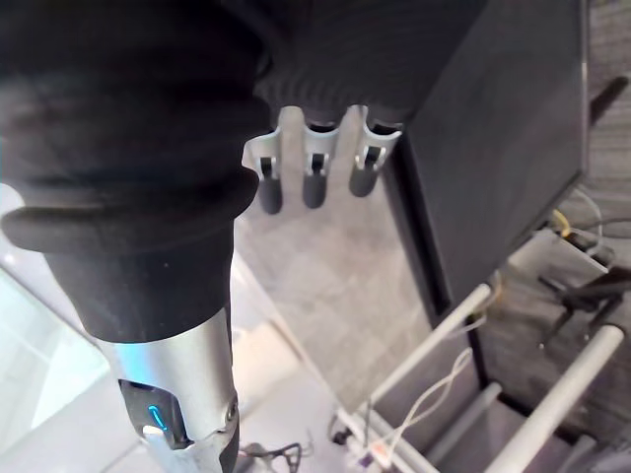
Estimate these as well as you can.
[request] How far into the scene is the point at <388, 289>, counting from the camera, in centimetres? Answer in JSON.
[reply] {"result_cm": 29.3}
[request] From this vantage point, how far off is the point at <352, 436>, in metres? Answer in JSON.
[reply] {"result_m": 0.962}
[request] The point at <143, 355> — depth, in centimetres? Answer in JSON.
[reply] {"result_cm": 6.6}
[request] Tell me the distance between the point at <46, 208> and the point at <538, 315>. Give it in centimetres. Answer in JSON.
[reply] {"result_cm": 125.8}
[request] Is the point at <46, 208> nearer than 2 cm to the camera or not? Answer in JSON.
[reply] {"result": false}
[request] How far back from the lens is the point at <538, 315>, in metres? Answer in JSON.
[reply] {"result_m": 0.976}
